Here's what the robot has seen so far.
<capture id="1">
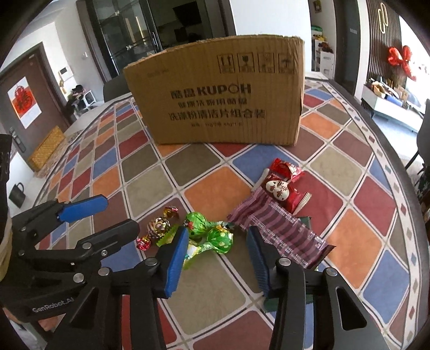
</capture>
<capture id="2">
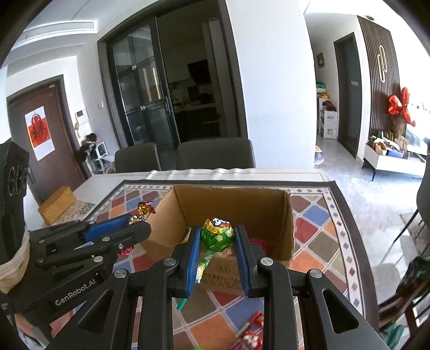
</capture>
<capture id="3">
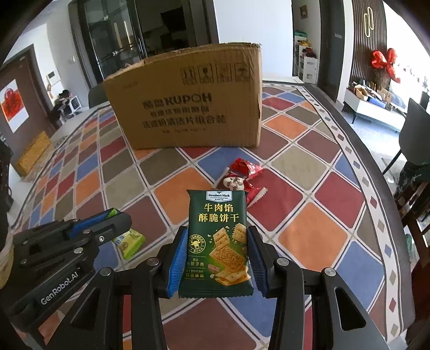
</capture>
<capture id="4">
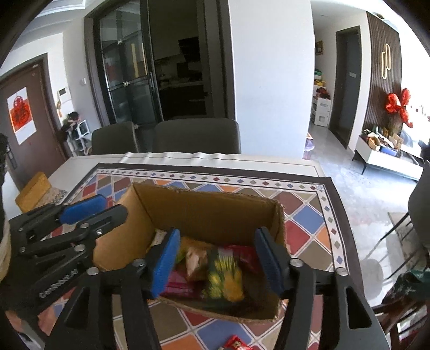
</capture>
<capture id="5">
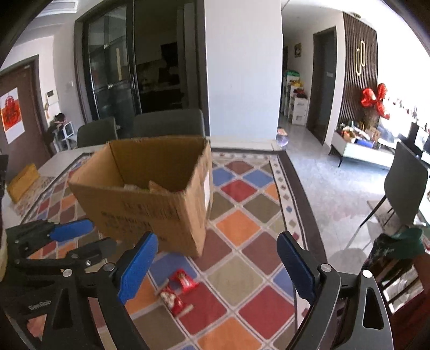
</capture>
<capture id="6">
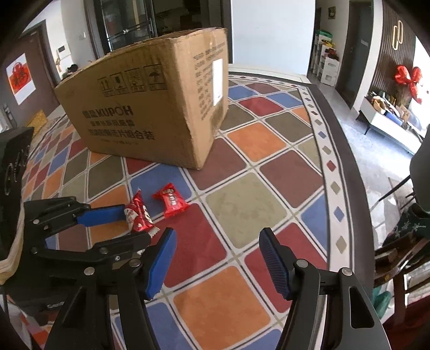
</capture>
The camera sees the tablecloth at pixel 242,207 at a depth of 17.0 cm.
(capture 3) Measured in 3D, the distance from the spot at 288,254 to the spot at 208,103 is 19.9 cm.
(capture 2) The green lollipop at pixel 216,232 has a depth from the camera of 10.5 cm.
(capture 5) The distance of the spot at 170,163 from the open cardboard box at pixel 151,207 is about 14.9 cm.
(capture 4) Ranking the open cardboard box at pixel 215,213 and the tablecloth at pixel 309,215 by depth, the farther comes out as the tablecloth.
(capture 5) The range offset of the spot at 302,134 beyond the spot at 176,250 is 240.5 cm.
